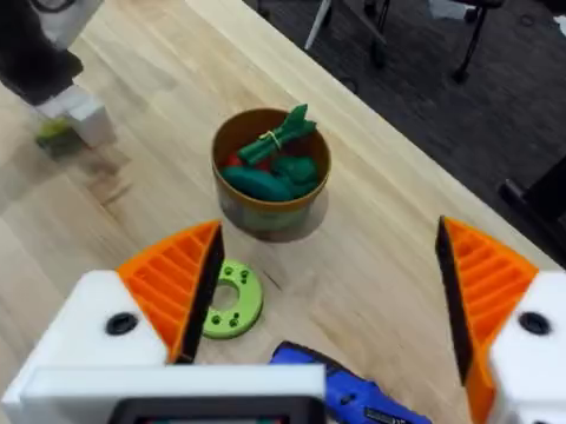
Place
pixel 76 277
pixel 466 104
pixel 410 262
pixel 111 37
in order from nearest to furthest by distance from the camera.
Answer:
pixel 76 277 → pixel 410 262 → pixel 111 37 → pixel 466 104

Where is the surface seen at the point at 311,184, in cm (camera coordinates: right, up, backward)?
(3.5, 3.4, -52.3)

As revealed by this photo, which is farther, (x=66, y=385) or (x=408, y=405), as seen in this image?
(x=408, y=405)

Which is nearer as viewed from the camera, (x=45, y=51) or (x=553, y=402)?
(x=553, y=402)

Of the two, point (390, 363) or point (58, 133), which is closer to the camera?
point (390, 363)

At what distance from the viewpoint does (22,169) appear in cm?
57.1

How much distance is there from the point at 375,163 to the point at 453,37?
1.96m

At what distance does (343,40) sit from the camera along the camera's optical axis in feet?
6.84

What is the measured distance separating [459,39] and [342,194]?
2.03m

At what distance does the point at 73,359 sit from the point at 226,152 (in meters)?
0.45

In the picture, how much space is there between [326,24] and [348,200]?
178.8 centimetres

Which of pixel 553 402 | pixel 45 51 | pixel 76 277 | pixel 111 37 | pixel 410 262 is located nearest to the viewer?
pixel 553 402

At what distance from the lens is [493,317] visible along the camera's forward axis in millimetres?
119

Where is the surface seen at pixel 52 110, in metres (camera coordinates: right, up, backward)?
(-0.248, 0.111, -0.486)

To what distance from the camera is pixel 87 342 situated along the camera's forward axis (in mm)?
114

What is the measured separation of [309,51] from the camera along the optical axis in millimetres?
2020

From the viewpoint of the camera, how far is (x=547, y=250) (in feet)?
5.31

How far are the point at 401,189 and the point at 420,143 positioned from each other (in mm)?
1311

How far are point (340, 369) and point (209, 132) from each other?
0.37 m

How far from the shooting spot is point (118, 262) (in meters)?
0.52

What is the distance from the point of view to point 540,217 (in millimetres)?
1583

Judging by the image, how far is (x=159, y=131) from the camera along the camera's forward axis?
0.62 m

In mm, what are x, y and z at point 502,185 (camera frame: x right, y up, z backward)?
(891, 108, -1684)
